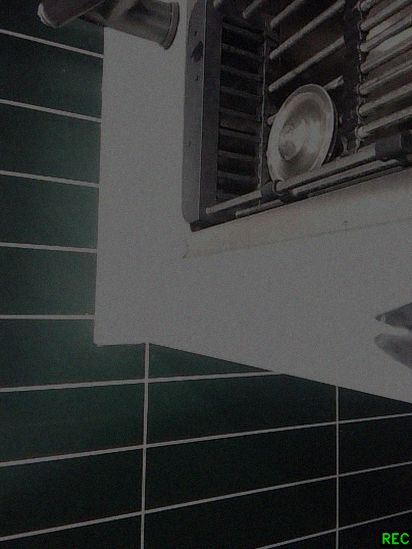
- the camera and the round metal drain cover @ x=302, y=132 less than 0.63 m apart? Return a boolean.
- True
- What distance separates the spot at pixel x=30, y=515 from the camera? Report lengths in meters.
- 0.493 m
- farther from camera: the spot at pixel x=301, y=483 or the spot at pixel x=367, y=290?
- The spot at pixel x=301, y=483
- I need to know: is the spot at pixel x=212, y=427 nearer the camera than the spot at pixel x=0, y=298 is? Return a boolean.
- False
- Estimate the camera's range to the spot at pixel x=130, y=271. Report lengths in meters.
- 0.551 m
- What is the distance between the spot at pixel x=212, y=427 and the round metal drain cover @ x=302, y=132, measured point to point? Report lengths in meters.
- 0.383 m
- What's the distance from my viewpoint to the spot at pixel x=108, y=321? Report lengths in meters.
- 0.536 m
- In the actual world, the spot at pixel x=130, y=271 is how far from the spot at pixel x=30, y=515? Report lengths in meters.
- 0.285 m
